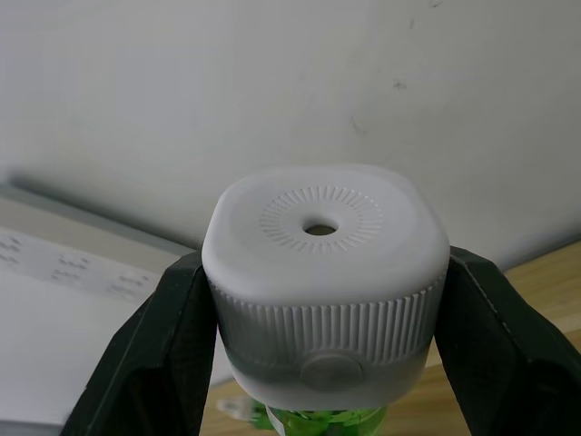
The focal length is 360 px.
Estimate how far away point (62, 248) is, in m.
0.249
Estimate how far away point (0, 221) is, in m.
0.232
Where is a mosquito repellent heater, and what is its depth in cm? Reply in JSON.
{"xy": [325, 258], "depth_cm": 7.3}
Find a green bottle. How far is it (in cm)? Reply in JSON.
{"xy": [361, 421], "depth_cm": 9.1}
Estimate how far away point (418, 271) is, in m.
0.069
